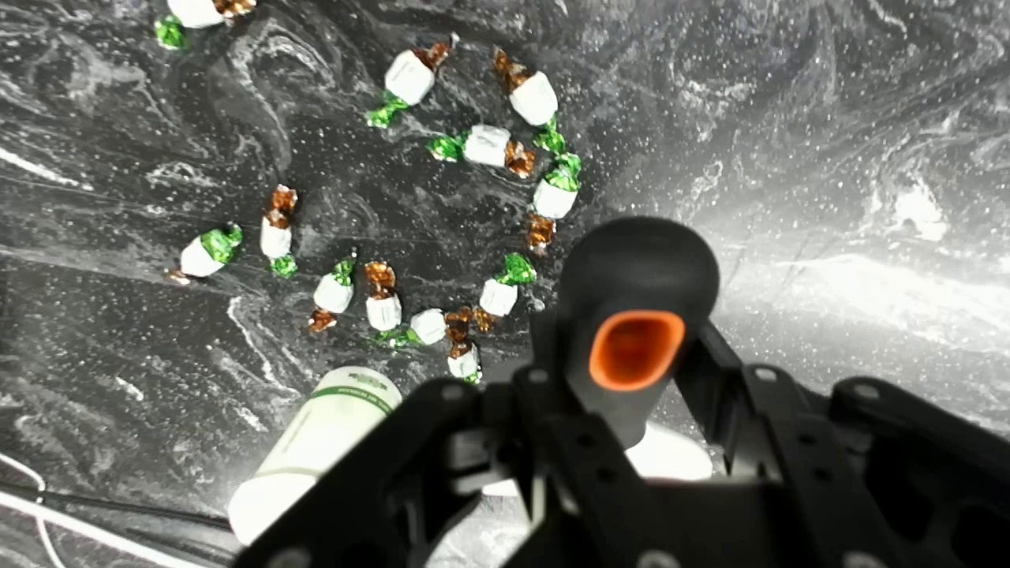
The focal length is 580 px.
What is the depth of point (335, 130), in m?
0.318
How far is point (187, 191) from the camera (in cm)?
34.1
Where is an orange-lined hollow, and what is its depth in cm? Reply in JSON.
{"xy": [636, 350], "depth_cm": 14.9}
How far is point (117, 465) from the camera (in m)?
0.477
